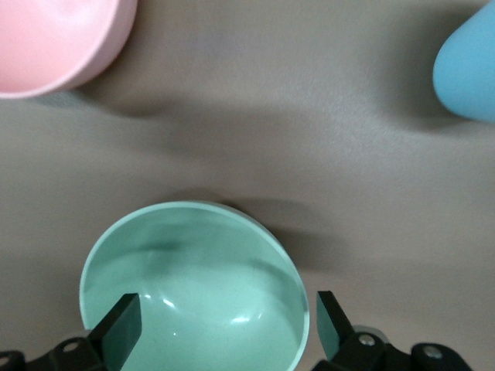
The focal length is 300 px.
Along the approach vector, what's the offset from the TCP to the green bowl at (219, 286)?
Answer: 2.1 inches
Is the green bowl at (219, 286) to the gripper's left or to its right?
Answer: Left
